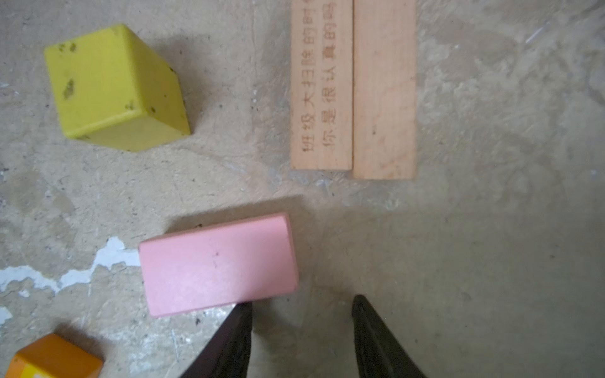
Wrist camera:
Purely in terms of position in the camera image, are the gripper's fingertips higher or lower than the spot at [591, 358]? In the camera image, the gripper's fingertips appear higher than the spot at [591, 358].
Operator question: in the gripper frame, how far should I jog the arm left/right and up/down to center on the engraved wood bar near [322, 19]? Shift 1.0 cm right and 10.5 cm up.
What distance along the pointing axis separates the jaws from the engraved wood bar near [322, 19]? 4.2 cm along the approach axis.
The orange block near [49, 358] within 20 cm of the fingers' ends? yes
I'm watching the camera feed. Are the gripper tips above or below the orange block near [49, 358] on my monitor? In the frame, the gripper tips are above the orange block near [49, 358].
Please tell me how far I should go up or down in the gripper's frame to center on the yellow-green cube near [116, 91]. You'd move 8.3 cm up.
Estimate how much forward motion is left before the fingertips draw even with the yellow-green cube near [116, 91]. 1.5 cm ahead.
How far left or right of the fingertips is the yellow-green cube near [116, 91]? That's 6.0 cm left.
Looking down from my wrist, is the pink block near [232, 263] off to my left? yes
